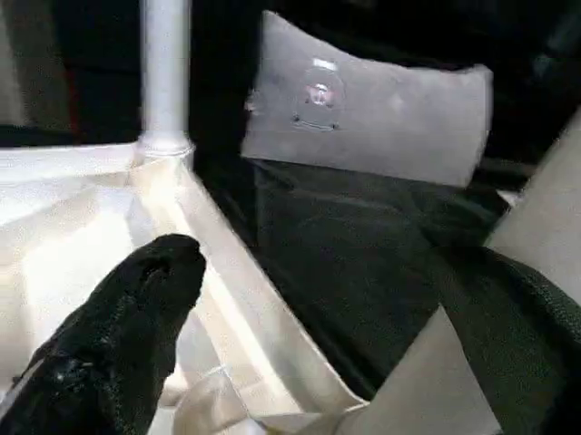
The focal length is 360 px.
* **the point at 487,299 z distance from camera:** 0.073 metres.
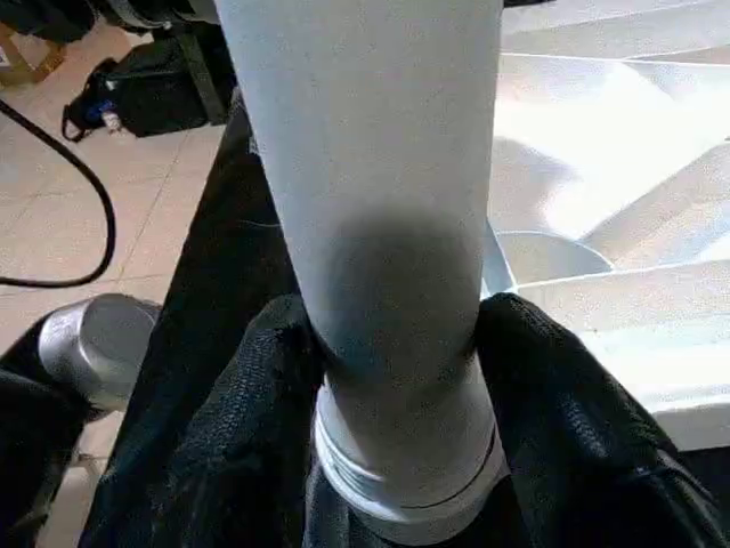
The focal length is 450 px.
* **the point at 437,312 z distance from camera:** 0.082 metres.
